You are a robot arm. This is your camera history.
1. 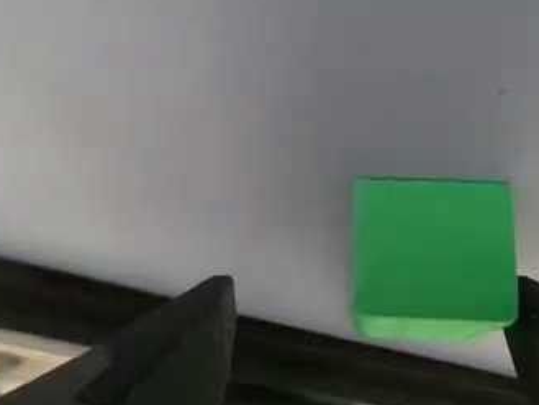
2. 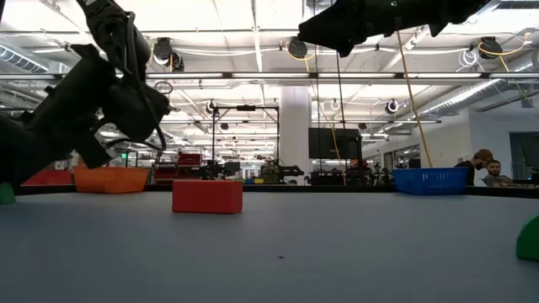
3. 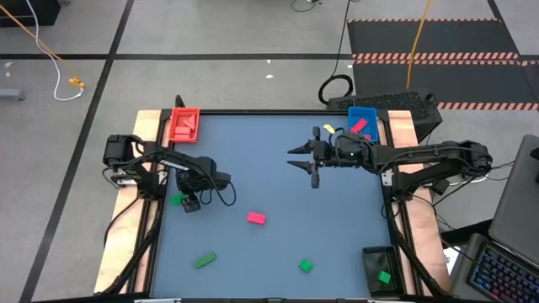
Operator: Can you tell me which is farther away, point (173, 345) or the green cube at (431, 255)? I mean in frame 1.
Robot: The green cube at (431, 255).
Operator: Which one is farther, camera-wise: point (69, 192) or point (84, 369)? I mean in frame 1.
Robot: Point (69, 192).
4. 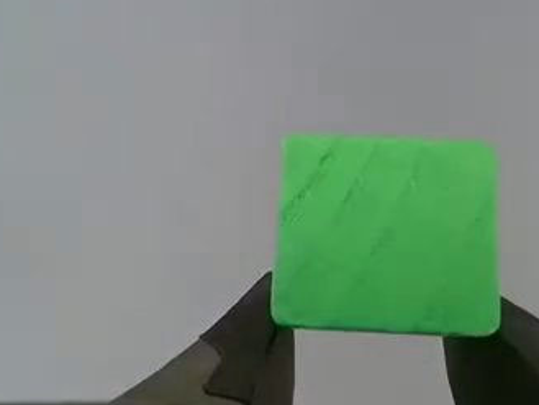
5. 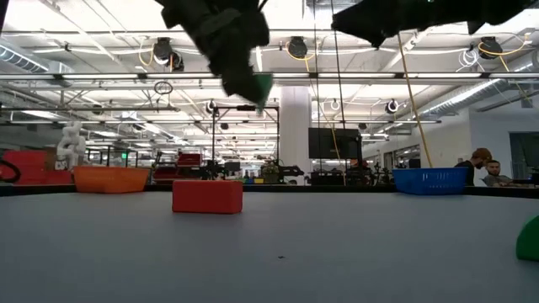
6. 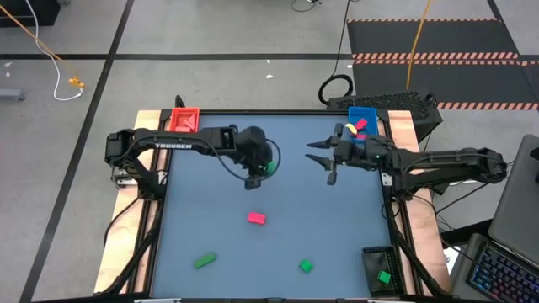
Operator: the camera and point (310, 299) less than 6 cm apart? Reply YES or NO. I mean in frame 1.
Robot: NO.
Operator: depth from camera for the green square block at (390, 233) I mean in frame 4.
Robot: 7.2 cm.
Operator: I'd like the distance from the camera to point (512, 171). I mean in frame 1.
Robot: 9.6 cm.
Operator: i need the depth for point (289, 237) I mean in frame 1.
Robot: 12.4 cm.
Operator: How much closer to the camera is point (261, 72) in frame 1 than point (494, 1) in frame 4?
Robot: 21.4 cm.
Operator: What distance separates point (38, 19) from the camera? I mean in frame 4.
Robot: 29.2 cm.
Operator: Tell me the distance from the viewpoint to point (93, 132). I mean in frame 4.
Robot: 27.4 cm.
